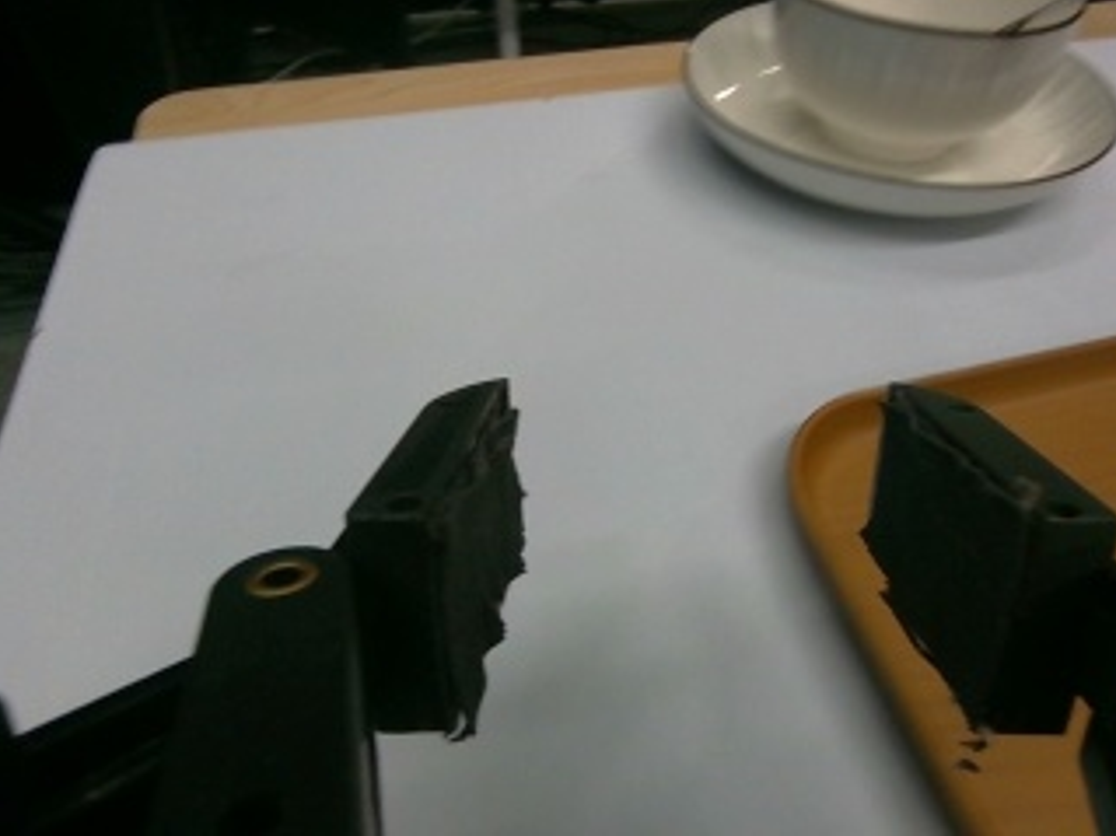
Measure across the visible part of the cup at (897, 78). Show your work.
Actual size ≈ 9.3 cm
Edge pixels: (788, 78), (1047, 78)
Size in the image = 1047 − 788 = 259 px
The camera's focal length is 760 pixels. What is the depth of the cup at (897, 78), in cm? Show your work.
Distance = focal length × actual size ÷ size in the image = 760 × 9.3 ÷ 259 = 27.3 cm
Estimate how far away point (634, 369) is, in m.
0.246
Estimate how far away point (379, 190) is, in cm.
31.4
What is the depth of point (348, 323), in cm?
25.9
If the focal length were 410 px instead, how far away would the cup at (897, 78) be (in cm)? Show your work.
Distance = focal length × actual size ÷ size in the image = 410 × 9.3 ÷ 259 = 14.7 cm
